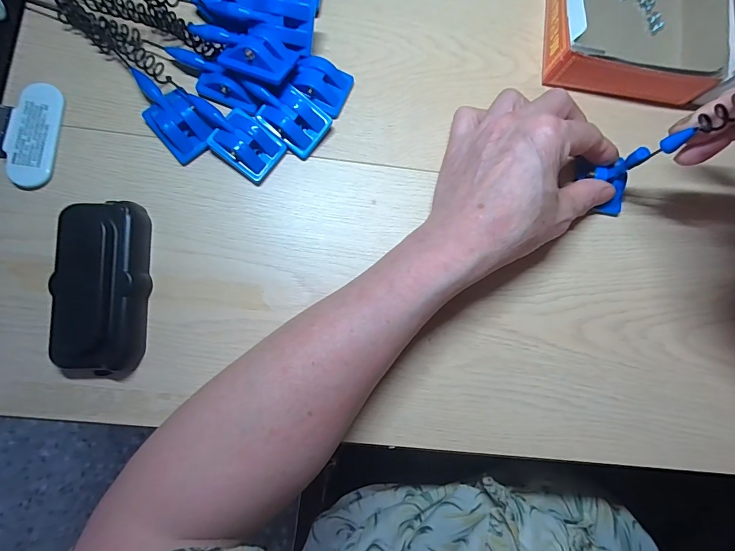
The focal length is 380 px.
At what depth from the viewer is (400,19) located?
29.6cm

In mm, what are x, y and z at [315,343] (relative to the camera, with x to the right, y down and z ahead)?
(-27, 36, 198)

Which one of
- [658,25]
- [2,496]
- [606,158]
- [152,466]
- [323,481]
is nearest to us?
[152,466]

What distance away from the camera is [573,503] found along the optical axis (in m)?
0.353

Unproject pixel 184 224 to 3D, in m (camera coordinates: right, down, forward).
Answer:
(-0.127, -0.035, 0.261)

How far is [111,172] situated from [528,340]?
316 millimetres

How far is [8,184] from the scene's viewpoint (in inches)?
10.10

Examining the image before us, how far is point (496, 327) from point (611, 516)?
24.7 cm

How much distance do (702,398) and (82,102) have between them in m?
0.492

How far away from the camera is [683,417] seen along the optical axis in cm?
26.8

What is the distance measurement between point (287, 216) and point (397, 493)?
277mm

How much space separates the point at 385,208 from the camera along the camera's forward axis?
0.273 metres

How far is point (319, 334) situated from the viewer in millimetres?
200

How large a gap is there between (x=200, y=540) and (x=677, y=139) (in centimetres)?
32.6

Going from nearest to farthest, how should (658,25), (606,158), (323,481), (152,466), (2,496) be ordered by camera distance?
(152,466) → (606,158) → (658,25) → (323,481) → (2,496)

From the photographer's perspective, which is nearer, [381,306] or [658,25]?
[381,306]

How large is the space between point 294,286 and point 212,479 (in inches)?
4.89

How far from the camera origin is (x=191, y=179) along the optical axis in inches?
10.44

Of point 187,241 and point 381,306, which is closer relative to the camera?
point 381,306

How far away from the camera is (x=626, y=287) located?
0.276 m

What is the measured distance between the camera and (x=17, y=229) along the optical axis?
0.254m

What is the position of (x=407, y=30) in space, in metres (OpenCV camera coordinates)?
(0.031, -0.190, 0.295)
